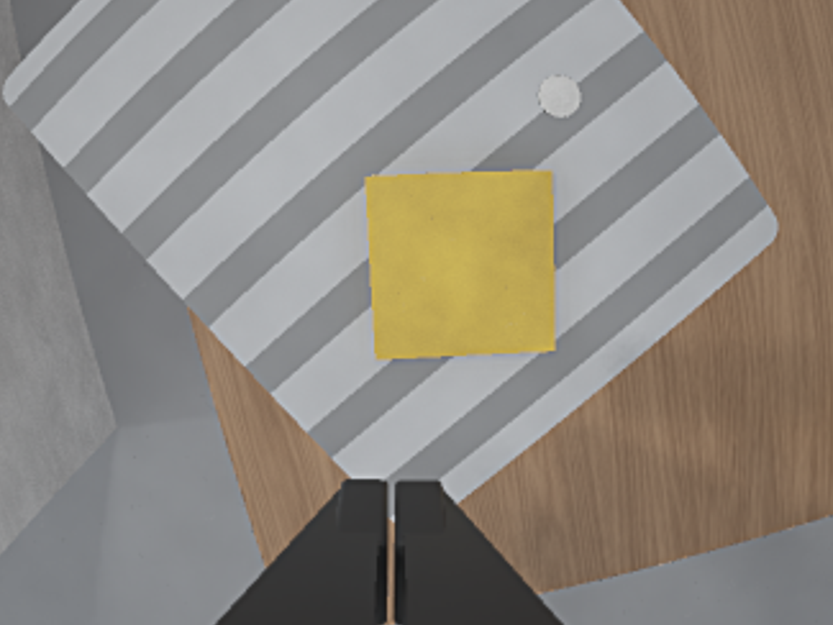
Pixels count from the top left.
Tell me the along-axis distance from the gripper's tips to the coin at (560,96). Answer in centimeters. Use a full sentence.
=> The forward offset of the coin at (560,96) from the gripper's fingertips along the gripper's pointing direction is 28.6 centimeters.
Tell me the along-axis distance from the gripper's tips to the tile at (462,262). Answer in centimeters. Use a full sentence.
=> The forward offset of the tile at (462,262) from the gripper's fingertips along the gripper's pointing direction is 27.8 centimeters.
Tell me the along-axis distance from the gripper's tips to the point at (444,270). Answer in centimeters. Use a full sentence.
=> The forward offset of the point at (444,270) from the gripper's fingertips along the gripper's pointing direction is 27.8 centimeters.
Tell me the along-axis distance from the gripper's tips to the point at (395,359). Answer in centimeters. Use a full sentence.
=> The forward offset of the point at (395,359) from the gripper's fingertips along the gripper's pointing direction is 28.5 centimeters.
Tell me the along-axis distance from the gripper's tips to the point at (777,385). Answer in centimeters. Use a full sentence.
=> The forward offset of the point at (777,385) from the gripper's fingertips along the gripper's pointing direction is 29.1 centimeters.
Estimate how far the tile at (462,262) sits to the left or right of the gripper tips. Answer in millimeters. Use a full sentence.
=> To be in line with the tile at (462,262), the fingertips should slide 36 millimeters to the right.
